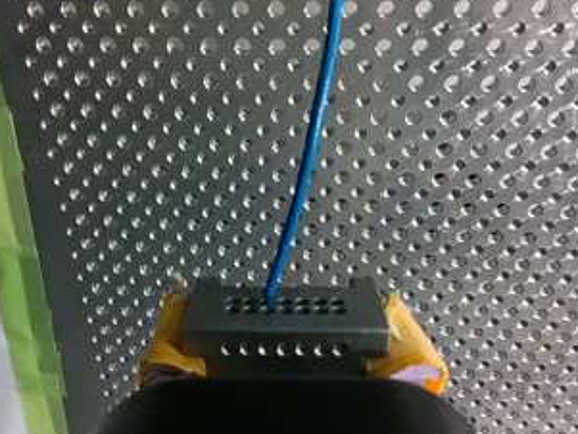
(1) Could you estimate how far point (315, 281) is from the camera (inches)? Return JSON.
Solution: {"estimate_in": 16}
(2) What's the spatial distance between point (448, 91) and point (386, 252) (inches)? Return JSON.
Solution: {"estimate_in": 5}
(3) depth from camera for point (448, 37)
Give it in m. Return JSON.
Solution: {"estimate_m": 0.32}
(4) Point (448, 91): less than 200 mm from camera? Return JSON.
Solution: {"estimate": false}
